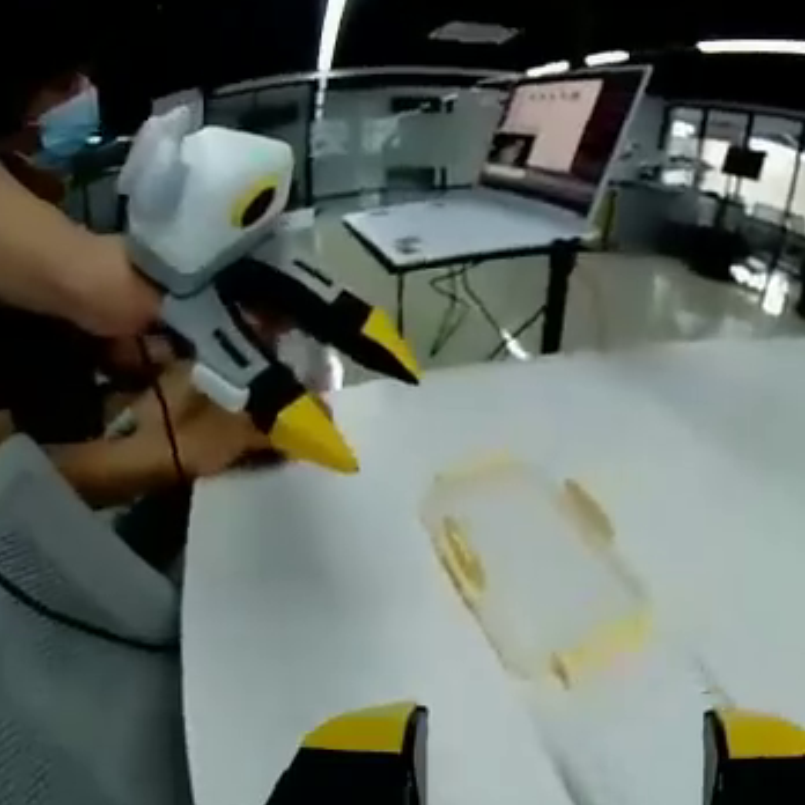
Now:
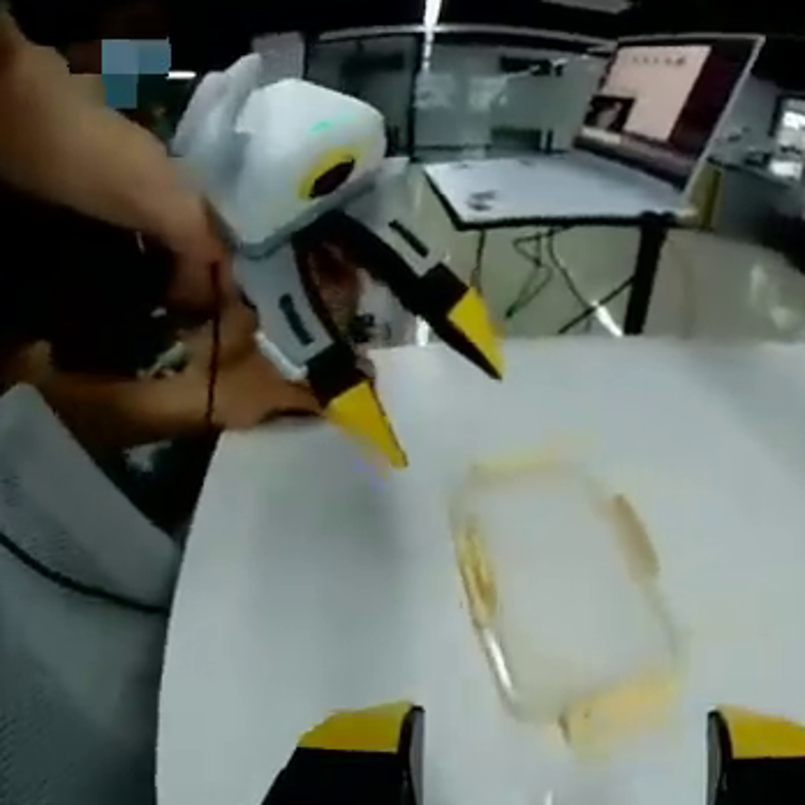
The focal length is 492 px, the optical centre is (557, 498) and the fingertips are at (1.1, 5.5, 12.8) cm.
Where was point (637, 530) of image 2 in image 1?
[590, 506]
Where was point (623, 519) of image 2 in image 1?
[576, 499]
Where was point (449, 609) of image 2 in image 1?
[439, 595]
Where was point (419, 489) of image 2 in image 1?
[391, 503]
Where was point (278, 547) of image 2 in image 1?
[269, 575]
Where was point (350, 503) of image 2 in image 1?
[329, 529]
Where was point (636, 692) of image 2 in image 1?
[615, 641]
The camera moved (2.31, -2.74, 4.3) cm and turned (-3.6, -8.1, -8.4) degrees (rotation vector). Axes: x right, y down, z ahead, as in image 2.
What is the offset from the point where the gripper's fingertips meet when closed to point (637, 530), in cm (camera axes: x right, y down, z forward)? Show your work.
Same point in image 1: (590, 506)
Lens distortion: small
Corrected for the turn = (590, 506) rotated by (3.6, 8.1, 8.4) degrees = (662, 485)
Parallax in y = 485 - 530 = -45 px
Pixels from centre = 485 - 498 = -13 px
Depth = (focal length × move down - pixels from centre × move ahead) / parallax = (492 × (-2.74) - (-13) × 4.3) / (-45) = (-1348.08 - (-55.9)) / (-45) = -1292.18 / (-45) = 28.7 cm
Right of the camera = (x - centre x) × depth / focal length = (637 - 557) × 28.7 / 492 = 4.7 cm
Down from the camera = (y - centre y) × depth / focal length = (530 - 498) × 28.7 / 492 = 1.9 cm
From the fingertips = (right, down, depth) - fingertips = (4.7, 1.9, 28.7) - (1.1, 5.5, 12.8) = (3.6, -3.6, 15.9) cm
If I closed now, would that point be between the fingertips? no
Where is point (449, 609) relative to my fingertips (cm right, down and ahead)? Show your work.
Same point in image 1: (439, 595)
Lens distortion: small
Corrected for the turn = (439, 595) rotated by (3.6, 8.1, 8.4) degrees = (501, 549)
Parallax in y = 549 - 609 = -60 px
Pixels from centre = 549 - 498 = 51 px
Depth = (focal length × move down - pixels from centre × move ahead) / parallax = (492 × (-2.74) - 51 × 4.3) / (-60) = (-1348.08 - 219.3) / (-60) = -1567.38 / (-60) = 26.1 cm
Right of the camera ≈ -5.9 cm
Down from the camera ≈ 6.1 cm
From the fingertips = (right, down, depth) - fingertips = (-5.9, 6.1, 26.1) - (1.1, 5.5, 12.8) = (-7.0, 0.6, 13.3) cm
If I closed now, would that point be between the fingertips? no
